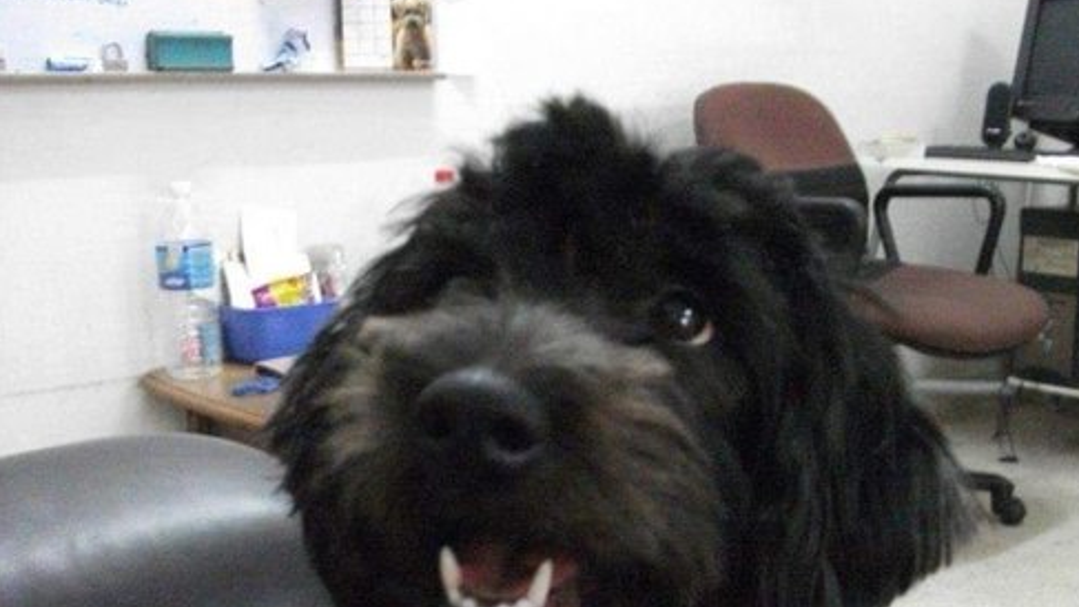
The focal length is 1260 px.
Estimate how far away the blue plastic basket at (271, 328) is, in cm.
248.8
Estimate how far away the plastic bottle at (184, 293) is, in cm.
245.7
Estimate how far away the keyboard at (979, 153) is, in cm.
352.8
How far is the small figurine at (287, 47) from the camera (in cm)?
255.1
